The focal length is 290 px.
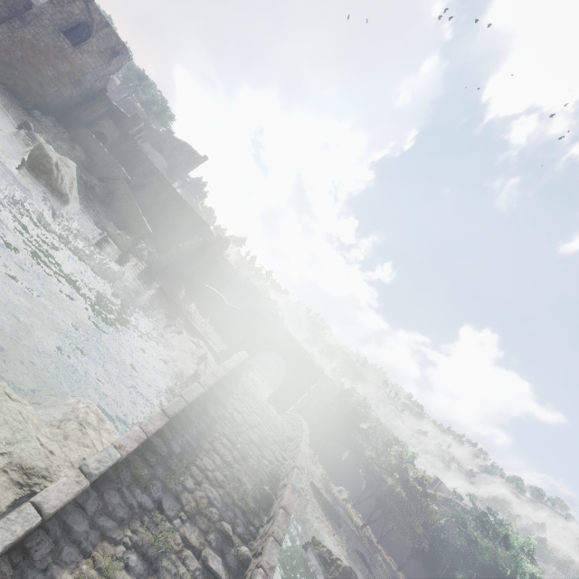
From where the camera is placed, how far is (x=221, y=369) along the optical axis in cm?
912

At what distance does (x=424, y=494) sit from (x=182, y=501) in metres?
29.4

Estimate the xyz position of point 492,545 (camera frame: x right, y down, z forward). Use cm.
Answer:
(1926, 2424, 2745)

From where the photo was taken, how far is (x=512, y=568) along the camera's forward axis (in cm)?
2645

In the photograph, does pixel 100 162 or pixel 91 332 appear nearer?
pixel 91 332

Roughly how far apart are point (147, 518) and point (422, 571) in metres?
53.0

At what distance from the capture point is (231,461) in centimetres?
775

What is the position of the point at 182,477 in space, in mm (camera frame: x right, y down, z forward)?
(-2421, 4240, 6539)

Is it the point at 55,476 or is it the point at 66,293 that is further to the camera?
the point at 66,293

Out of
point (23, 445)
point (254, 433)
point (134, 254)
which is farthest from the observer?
point (134, 254)

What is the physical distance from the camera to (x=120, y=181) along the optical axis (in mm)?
29281

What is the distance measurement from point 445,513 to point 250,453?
33.7 metres

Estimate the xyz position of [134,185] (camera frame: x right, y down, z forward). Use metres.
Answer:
(-20.97, -14.12, 39.12)

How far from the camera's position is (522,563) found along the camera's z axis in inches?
1030

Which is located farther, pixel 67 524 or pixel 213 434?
pixel 213 434

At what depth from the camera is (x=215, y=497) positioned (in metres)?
6.78

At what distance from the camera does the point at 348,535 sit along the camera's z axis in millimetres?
23625

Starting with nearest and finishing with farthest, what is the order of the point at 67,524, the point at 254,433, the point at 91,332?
1. the point at 67,524
2. the point at 254,433
3. the point at 91,332

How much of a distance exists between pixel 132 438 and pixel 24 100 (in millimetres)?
36389

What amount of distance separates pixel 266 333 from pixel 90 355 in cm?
1563

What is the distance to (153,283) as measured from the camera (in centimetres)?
2539

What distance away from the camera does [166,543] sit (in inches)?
209

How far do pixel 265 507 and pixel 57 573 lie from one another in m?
4.73
